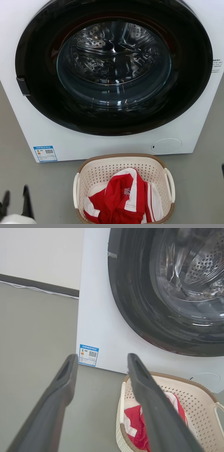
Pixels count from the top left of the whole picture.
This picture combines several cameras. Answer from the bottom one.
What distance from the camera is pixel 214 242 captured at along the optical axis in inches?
12.66

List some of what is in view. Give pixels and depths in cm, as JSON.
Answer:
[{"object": "basket", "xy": [200, 402], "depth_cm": 49.0}]

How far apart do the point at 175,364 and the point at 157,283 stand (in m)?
0.30

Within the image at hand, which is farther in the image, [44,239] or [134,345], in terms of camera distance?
[44,239]

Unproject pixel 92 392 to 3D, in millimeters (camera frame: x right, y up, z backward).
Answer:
(-71, -189, -551)

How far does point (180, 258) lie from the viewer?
34.6 centimetres

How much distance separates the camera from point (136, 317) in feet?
1.33

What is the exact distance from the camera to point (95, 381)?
23.02 inches

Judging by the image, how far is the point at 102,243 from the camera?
1.023ft

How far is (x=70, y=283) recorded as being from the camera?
0.96 metres

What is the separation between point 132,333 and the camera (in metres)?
0.47

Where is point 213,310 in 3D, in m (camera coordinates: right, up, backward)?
(0.260, 0.077, -0.395)

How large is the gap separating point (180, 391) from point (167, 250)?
0.41 metres

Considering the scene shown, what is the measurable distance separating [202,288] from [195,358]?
0.23m

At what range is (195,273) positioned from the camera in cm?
36.8

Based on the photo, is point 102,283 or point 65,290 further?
point 65,290

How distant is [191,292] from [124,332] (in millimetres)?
209

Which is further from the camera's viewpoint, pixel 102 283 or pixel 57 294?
pixel 57 294
